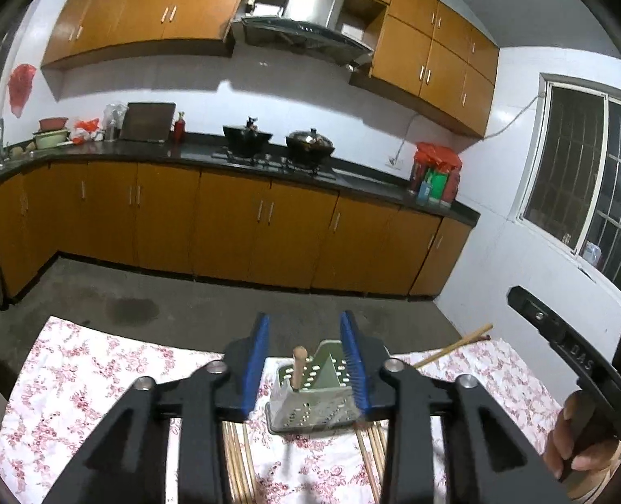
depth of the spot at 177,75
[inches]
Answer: 50.3 in
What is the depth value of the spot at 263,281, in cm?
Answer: 156.7 cm
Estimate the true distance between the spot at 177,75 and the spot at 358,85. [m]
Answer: 1.346 m
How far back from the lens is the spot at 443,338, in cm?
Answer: 158.3 cm
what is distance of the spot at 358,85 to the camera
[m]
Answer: 1.563 m
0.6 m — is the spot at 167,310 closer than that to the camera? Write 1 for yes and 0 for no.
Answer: 0
